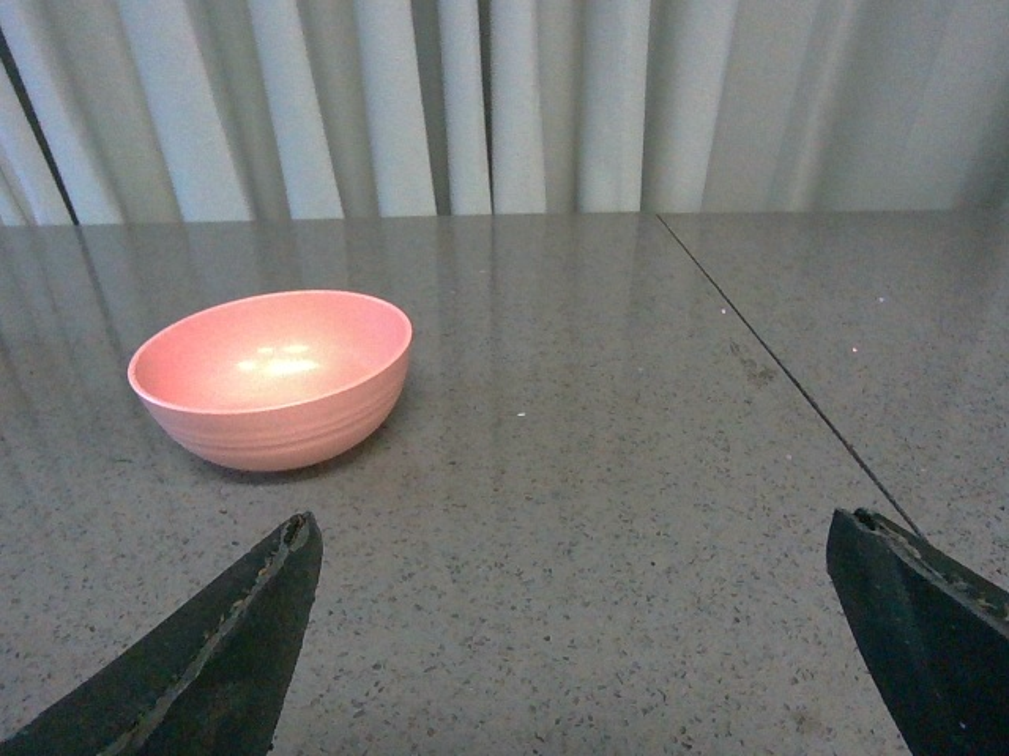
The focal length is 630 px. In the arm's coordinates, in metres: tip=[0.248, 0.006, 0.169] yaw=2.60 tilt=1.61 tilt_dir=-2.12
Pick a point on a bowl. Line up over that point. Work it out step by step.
Bowl: at (271, 380)
Where the gripper would land: below the image
Gap right in the image ≈ -0.148 m
Gap up in the image ≈ 0.250 m
Image right, in the arm's axes = (cos(yaw), sin(yaw)) = (cos(2.60), sin(2.60)) = (-0.857, 0.516)
Image up, in the arm's axes = (-sin(yaw), cos(yaw)) = (-0.516, -0.857)
Move = gap right * image right + gap up * image up = -0.148 * (-0.857, 0.516) + 0.250 * (-0.516, -0.857) = (-0.002, -0.291) m
Target = tip + move = (0.248, 0.006) + (-0.002, -0.291) = (0.246, -0.285) m
Length of the move = sqrt((-0.002)^2 + (-0.291)^2) = 0.291 m
Already lined up (within 0.02 m)? 0.291 >= 0.02, so no
